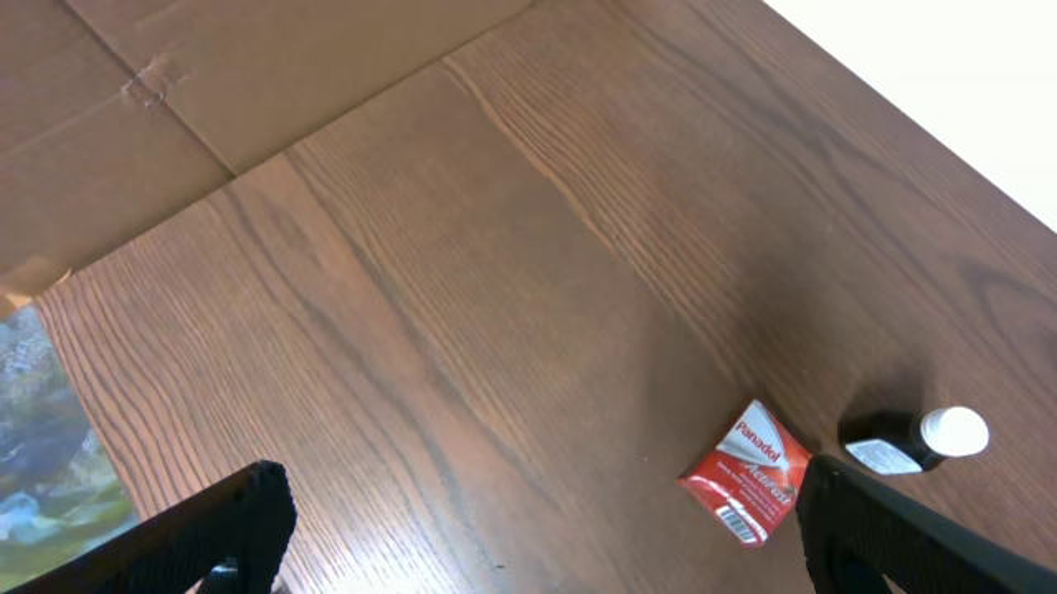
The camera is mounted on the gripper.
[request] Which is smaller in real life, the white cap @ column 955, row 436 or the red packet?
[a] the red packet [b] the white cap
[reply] b
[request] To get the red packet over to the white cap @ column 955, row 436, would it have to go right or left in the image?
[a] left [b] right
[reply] b
